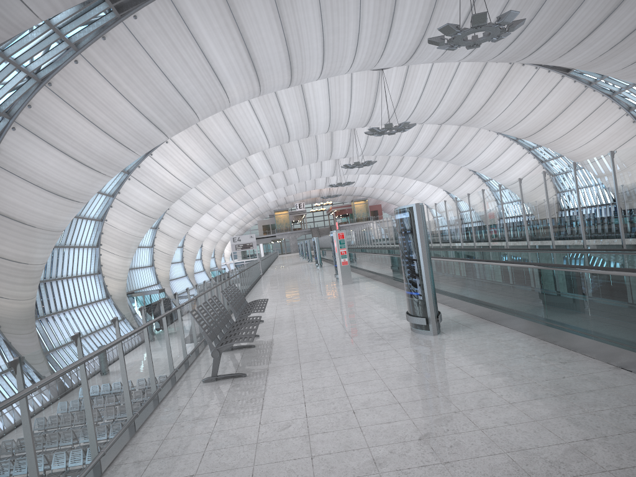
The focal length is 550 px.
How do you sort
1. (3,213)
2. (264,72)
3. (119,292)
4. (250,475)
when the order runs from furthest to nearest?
(119,292), (264,72), (3,213), (250,475)

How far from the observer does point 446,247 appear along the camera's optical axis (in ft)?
51.2

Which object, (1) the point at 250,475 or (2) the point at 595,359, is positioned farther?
(2) the point at 595,359

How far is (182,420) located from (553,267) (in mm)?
4317

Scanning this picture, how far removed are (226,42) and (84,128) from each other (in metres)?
8.20

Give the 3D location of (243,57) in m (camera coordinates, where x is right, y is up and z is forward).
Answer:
(-3.81, 9.29, 28.25)

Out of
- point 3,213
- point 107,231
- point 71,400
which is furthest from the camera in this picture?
point 107,231

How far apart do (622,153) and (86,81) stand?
24.1m

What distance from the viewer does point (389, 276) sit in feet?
54.6

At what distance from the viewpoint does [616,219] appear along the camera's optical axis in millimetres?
7518

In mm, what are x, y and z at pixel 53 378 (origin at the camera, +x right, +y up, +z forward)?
(-1711, -907, 3567)

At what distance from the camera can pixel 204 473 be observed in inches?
154

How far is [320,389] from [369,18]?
2594 cm

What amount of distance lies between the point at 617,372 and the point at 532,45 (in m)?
31.9

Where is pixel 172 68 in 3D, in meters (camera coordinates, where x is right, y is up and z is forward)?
(-7.09, 8.34, 26.94)

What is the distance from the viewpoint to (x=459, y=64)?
43.4 m

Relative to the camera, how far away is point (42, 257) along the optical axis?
31233mm

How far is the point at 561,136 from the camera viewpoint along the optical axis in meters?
50.2

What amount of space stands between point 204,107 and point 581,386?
29.5m

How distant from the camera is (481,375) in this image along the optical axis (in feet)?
17.8

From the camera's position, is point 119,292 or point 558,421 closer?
point 558,421

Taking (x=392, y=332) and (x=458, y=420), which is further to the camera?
(x=392, y=332)

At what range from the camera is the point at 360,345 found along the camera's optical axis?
25.6ft
